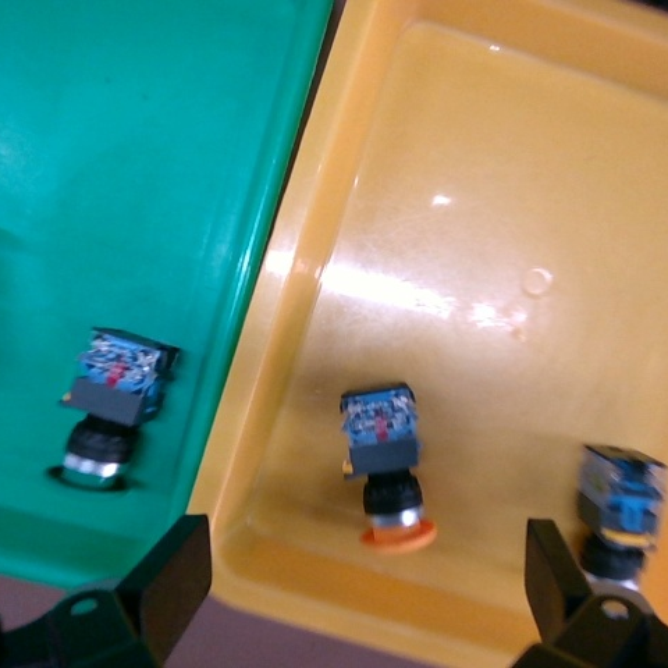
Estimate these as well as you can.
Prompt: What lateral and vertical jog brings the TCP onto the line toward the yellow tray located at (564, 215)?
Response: 94 millimetres to the right and 109 millimetres up.

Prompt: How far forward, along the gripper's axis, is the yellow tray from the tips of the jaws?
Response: The yellow tray is 134 millimetres ahead.

